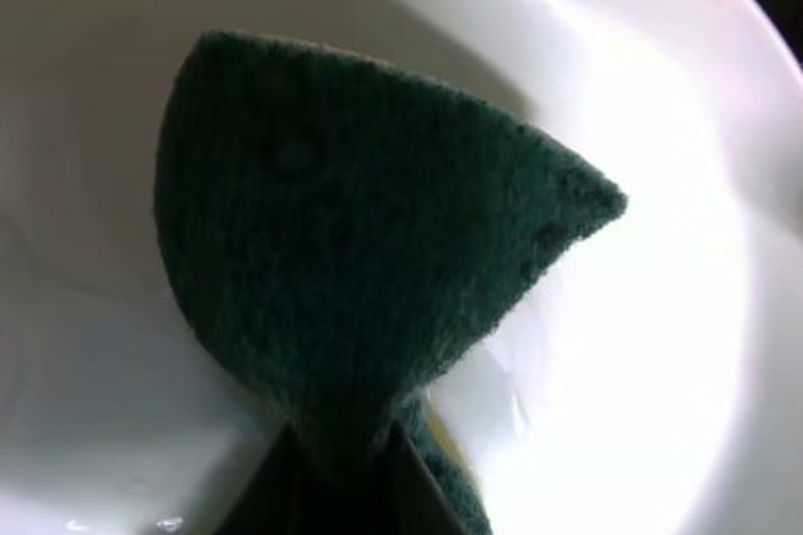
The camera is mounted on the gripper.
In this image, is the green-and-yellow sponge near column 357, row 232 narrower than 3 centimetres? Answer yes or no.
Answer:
no
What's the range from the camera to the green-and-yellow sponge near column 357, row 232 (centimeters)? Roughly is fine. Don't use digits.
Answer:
seven centimetres
